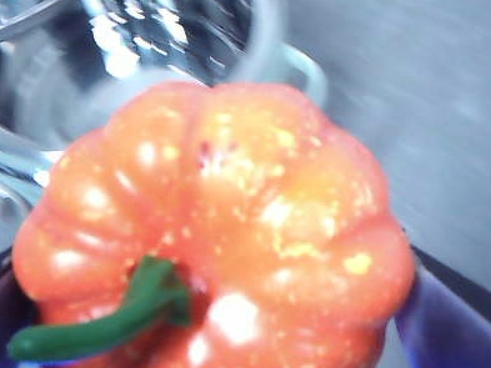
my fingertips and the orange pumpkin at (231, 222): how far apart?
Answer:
about 0.048 meters
